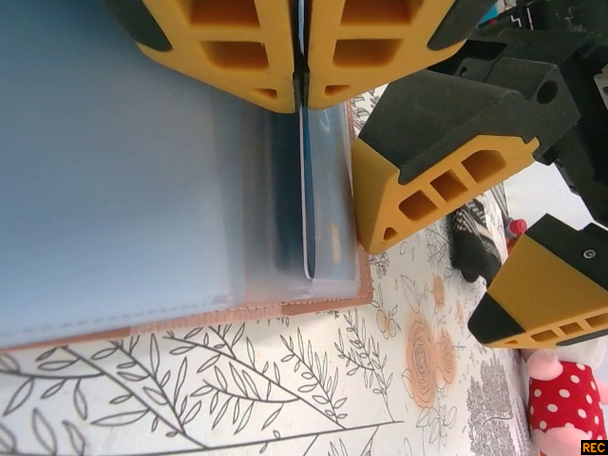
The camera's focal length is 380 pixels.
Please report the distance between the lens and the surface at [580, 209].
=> 55.7 cm
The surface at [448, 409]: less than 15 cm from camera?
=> No
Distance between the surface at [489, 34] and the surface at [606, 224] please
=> 10.8 cm
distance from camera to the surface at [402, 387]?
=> 16.2 cm
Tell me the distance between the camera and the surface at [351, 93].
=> 8.0 cm
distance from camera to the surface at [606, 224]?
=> 16.8 cm
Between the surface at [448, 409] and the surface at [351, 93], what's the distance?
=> 19.2 cm
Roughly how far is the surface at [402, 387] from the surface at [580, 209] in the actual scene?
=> 55.3 cm
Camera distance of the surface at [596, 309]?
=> 16.0 cm
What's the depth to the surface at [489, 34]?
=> 12.4 cm
